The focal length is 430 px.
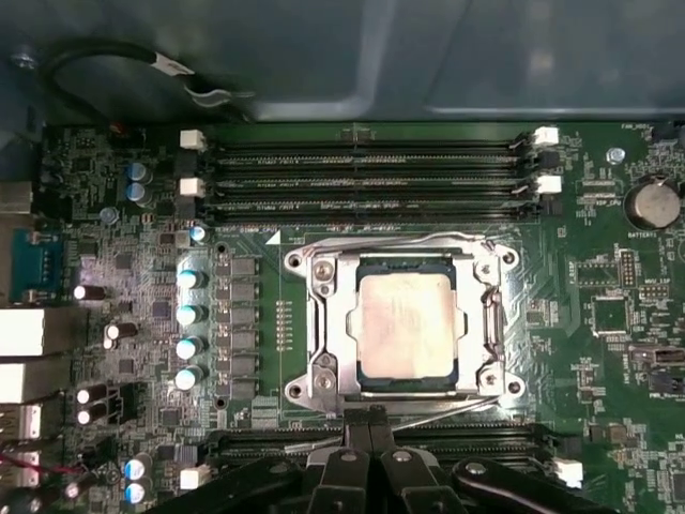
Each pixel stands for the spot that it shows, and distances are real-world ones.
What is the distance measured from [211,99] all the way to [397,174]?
0.08m

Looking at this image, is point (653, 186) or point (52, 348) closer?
point (52, 348)

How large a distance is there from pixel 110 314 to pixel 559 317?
19.6cm

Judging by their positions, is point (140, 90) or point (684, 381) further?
point (684, 381)

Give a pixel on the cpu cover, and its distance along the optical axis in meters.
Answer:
(326, 322), 0.179 meters

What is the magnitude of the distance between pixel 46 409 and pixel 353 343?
0.13 m

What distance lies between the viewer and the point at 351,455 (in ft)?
0.36

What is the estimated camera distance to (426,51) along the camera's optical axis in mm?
142

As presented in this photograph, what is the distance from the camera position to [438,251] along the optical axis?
18.4 cm

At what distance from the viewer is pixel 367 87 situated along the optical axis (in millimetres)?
167

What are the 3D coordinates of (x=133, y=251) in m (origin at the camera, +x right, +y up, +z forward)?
(-0.090, 0.005, 0.185)

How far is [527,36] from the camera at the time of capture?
5.26 inches

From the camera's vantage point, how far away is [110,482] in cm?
17.7

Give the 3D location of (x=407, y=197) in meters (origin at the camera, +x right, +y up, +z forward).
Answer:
(0.029, 0.028, 0.187)

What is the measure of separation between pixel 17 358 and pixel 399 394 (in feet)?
0.48

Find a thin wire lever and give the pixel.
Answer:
(397, 241)

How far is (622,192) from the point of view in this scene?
7.53 inches

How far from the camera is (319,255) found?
0.18m
